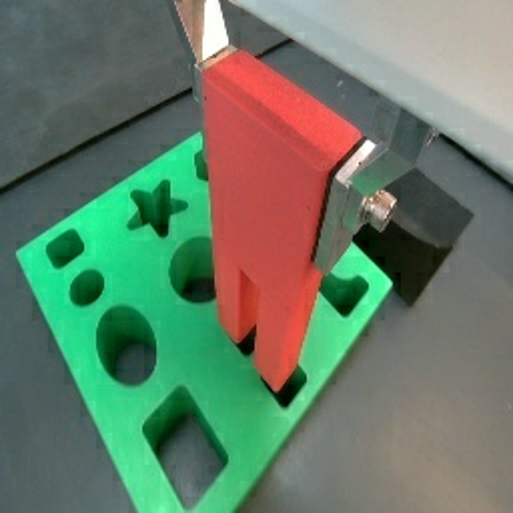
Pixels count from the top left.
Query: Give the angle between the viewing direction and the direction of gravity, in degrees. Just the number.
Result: 37
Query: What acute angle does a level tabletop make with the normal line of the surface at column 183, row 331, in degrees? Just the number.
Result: 89
